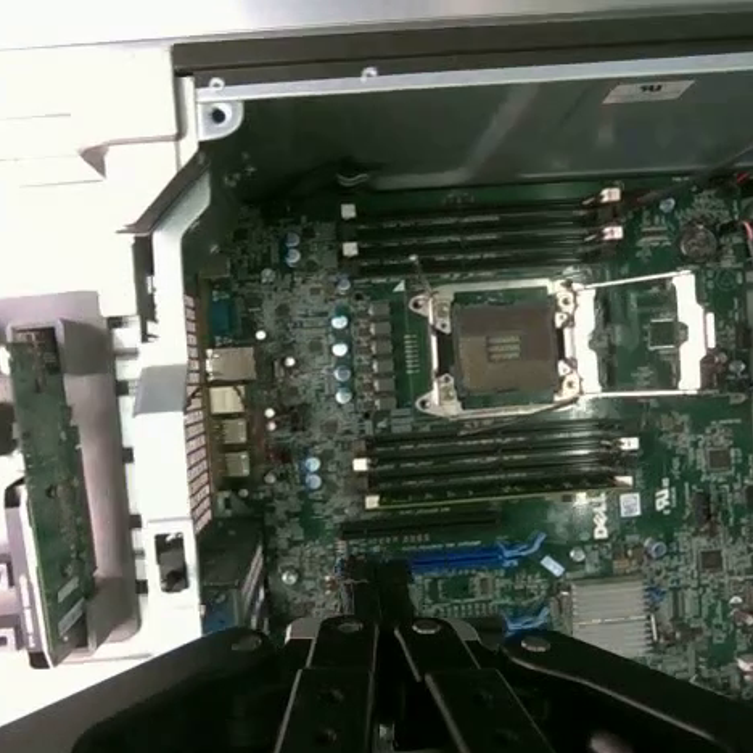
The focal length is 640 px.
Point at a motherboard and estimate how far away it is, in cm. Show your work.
Pixel: (478, 390)
Edge pixels: (474, 189), (493, 626)
Apparent span = sqrt((493 - 474)^2 + (626 - 189)^2) = 437 px
True span: about 24.7 cm
Distance from the camera = focal length * true span / apparent span = 640 * 24.7 / 437 = 36.2 cm
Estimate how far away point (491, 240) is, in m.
0.354
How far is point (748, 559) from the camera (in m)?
0.364
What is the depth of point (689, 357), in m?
0.312
